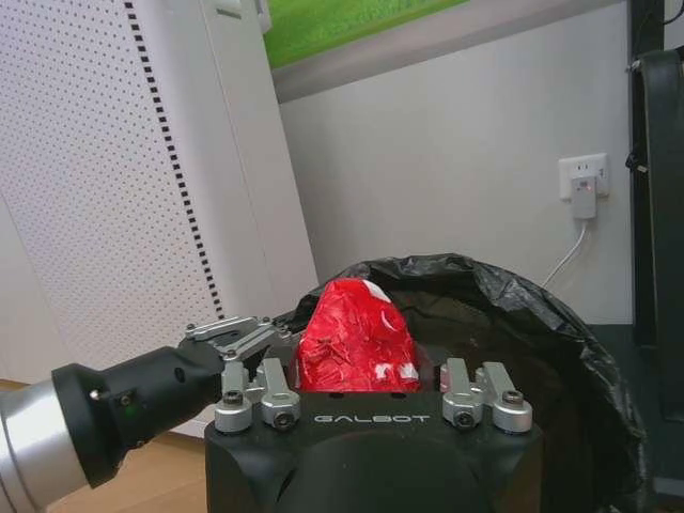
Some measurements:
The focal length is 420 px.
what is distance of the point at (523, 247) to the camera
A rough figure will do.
about 94 centimetres

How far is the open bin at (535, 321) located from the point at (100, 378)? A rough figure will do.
about 27 centimetres

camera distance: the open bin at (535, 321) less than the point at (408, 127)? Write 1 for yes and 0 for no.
1

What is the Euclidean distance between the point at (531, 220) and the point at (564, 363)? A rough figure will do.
about 72 centimetres

